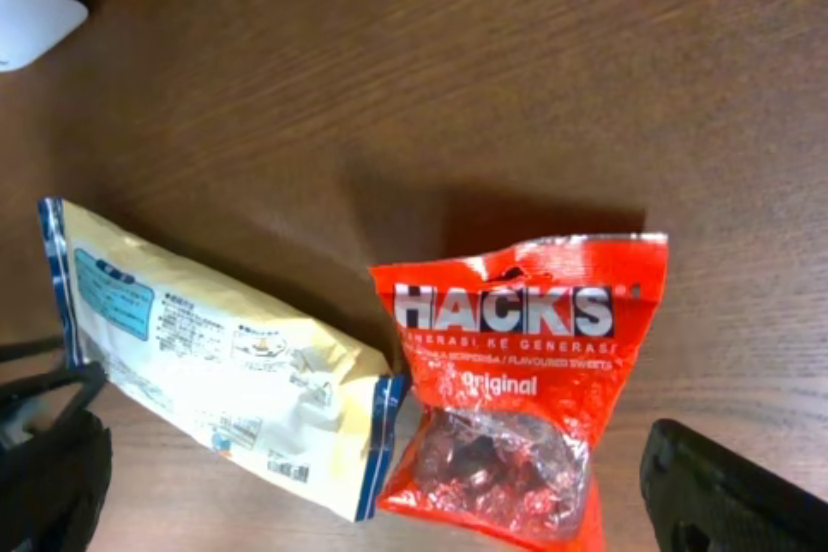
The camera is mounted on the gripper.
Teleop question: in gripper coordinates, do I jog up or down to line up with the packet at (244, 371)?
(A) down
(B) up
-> A
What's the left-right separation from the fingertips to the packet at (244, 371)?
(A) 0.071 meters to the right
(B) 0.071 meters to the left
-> B
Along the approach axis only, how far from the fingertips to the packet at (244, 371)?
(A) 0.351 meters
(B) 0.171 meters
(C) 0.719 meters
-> B
